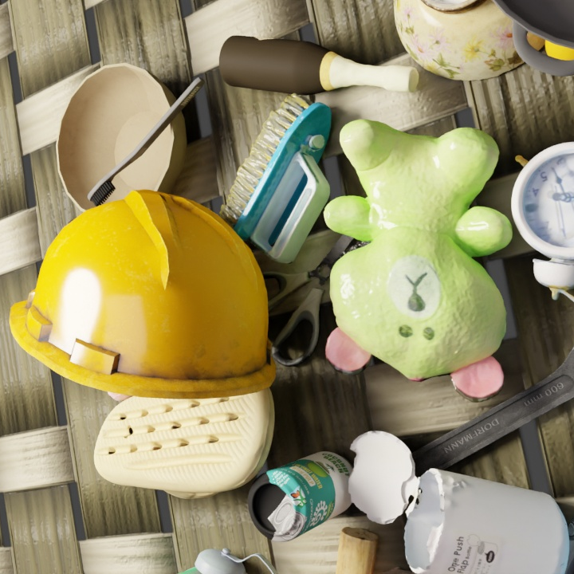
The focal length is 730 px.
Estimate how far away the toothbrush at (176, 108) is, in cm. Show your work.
Opposite edges: (197, 78), (92, 202)
Actual size across the line of sight ≈ 15.1 cm
Size in the image = √((197 - 92)² + (202 - 78)²) = 162 px
Distance from the camera = focal length · actual size / size in the image = 730 · 15.1 / 162 = 68.0 cm
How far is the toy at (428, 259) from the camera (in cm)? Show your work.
Opposite edges: (467, 127), (467, 397)
Actual size across the line of sight ≈ 20.8 cm
Size in the image = 397 - 127 = 270 px
Distance from the camera = focal length · actual size / size in the image = 730 · 20.8 / 270 = 56.2 cm
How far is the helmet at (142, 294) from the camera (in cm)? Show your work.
Opposite edges: (10, 309), (268, 309)
Actual size across the line of sight ≈ 21.3 cm
Size in the image = 268 - 10 = 258 px
Distance from the camera = focal length · actual size / size in the image = 730 · 21.3 / 258 = 60.3 cm
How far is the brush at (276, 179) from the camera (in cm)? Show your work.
Opposite edges: (327, 106), (250, 242)
Actual size across the line of sight ≈ 13.6 cm
Size in the image = √((327 - 250)² + (242 - 106)²) = 156 px
Distance from the camera = focal length · actual size / size in the image = 730 · 13.6 / 156 = 63.6 cm
